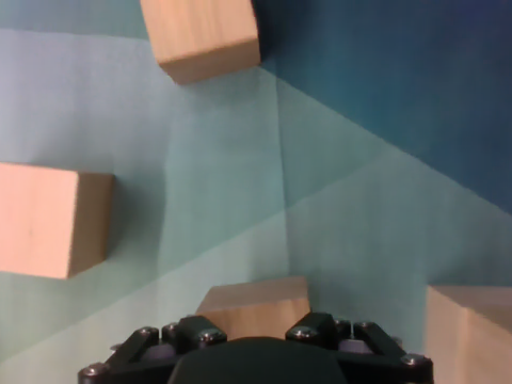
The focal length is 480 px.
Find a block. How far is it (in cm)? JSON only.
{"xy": [37, 225], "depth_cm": 32.4}
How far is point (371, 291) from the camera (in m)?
0.383
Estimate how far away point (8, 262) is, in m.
0.325
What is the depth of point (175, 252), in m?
0.383
